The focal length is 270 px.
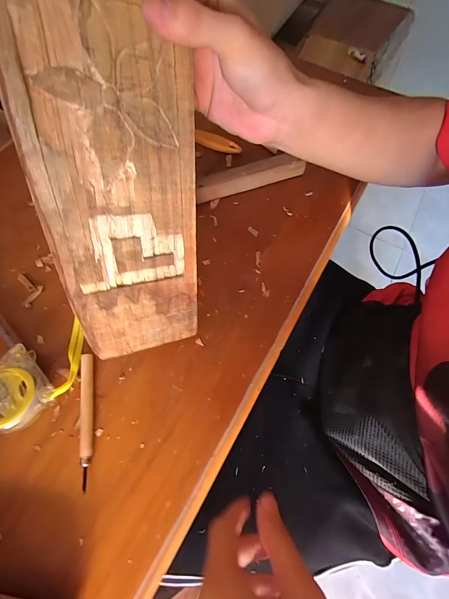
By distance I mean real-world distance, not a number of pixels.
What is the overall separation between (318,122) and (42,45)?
210 millimetres

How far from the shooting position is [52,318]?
0.320 meters

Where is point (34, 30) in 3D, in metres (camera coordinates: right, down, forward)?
(-0.105, -0.149, 0.151)

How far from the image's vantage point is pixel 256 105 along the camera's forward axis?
0.222 meters

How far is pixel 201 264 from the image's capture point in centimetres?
34.9

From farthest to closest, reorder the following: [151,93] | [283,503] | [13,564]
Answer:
[283,503] → [13,564] → [151,93]

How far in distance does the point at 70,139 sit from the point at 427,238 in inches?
51.97

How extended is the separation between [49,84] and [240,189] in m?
0.257

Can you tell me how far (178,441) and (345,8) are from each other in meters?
1.399

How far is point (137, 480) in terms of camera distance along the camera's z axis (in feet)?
0.865

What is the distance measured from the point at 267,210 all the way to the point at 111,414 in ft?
1.038

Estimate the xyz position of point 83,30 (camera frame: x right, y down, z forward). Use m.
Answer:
(-0.081, -0.155, 0.158)

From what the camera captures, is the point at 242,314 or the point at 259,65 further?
the point at 242,314

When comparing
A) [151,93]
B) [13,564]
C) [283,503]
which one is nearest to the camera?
[151,93]

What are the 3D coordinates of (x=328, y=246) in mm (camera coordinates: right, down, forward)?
(137, -70, 360)

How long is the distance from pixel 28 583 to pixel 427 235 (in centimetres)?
140.4

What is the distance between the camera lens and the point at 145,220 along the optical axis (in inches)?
8.70

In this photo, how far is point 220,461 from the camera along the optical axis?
0.274 m

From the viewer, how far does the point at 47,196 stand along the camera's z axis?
0.184 meters

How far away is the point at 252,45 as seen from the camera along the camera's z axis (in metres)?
0.184

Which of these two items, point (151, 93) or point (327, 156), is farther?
point (327, 156)

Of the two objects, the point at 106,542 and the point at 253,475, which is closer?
the point at 106,542

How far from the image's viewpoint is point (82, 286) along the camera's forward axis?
221mm
